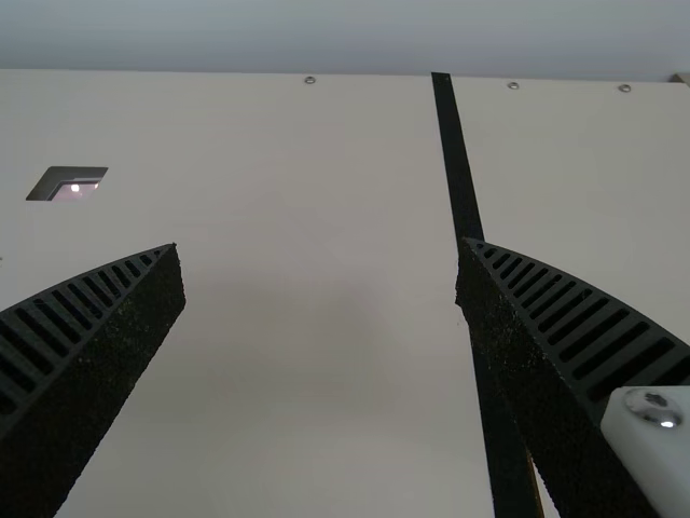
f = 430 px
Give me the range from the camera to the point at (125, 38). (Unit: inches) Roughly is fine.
22 in or so.
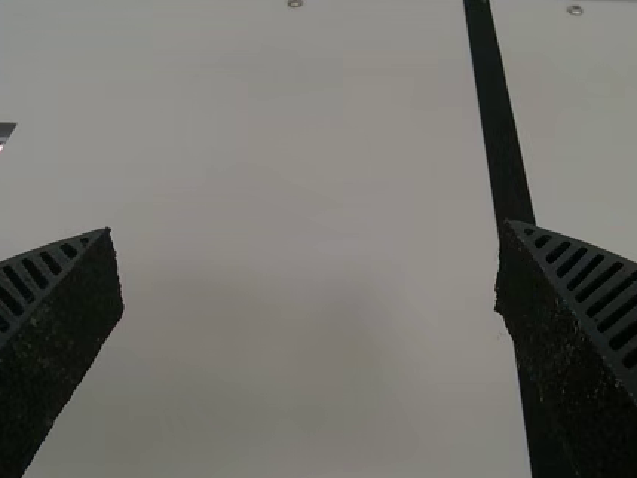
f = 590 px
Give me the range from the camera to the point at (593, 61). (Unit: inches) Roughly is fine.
19 in or so.
